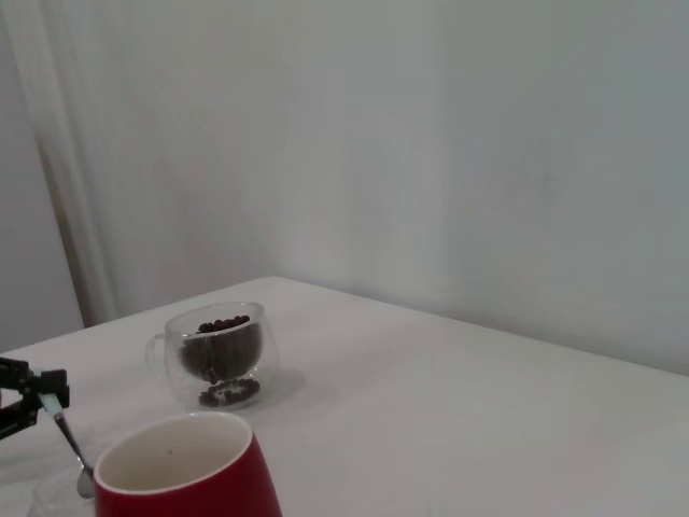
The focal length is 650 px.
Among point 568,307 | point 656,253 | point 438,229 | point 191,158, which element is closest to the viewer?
point 656,253

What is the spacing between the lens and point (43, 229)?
1634 mm

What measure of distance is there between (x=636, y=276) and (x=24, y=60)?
1680mm

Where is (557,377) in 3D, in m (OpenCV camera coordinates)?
(0.171, 0.098, 0.547)

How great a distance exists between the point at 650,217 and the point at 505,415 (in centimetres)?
20.2

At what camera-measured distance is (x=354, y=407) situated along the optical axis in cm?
54.3

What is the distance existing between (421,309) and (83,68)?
1030 mm

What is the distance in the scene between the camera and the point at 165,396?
625mm

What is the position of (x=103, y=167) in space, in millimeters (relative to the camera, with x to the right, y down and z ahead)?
(-558, -208, 1481)

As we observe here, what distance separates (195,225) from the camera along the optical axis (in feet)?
3.94

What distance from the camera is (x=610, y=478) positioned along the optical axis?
405 millimetres

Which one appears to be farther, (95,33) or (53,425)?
(95,33)

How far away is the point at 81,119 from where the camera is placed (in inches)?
59.36

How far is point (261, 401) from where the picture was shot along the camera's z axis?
0.58 meters

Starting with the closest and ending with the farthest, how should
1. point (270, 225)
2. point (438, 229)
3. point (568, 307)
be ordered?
point (568, 307) < point (438, 229) < point (270, 225)

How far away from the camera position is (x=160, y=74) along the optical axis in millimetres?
1141

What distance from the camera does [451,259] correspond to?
2.359ft

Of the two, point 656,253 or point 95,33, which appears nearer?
point 656,253

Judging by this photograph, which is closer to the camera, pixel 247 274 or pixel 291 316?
pixel 291 316

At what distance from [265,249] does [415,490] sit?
65.5 cm

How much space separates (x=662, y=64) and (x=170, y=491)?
1.482ft

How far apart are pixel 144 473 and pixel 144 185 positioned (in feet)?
3.50

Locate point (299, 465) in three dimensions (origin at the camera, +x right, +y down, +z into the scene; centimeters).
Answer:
(-3.7, 14.7, 46.8)
